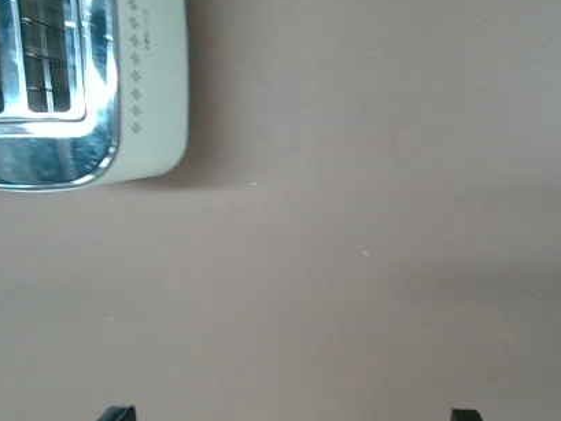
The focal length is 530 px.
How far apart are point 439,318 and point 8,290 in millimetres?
488

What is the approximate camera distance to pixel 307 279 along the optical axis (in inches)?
22.55

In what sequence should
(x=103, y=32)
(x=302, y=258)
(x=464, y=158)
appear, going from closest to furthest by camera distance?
(x=103, y=32) → (x=464, y=158) → (x=302, y=258)

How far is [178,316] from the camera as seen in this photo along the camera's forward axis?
60.2 centimetres

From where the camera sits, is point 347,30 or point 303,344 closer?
point 347,30

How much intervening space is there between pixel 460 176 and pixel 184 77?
292 mm

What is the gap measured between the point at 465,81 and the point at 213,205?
29.0 cm

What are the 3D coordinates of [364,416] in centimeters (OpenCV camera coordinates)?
(9.4, 23.2, 58.1)

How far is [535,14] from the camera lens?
505mm

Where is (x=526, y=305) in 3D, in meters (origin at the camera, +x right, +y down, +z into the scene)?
(0.260, 0.100, 0.537)

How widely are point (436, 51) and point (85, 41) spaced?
321mm

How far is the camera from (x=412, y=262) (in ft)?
1.81

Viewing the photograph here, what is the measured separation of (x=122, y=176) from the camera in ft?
1.51

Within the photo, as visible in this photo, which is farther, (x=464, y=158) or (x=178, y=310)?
(x=178, y=310)

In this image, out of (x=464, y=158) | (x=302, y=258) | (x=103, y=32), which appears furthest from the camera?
(x=302, y=258)

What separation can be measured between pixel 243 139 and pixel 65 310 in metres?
0.29

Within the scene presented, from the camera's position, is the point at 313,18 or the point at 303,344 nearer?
the point at 313,18

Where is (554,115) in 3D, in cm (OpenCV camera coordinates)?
(27.3, -9.5, 51.2)

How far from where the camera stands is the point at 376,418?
579 mm

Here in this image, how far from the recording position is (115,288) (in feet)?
2.00

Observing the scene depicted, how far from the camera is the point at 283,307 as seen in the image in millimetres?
581

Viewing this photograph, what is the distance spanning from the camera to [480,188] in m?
0.53

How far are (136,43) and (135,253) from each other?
9.88 inches
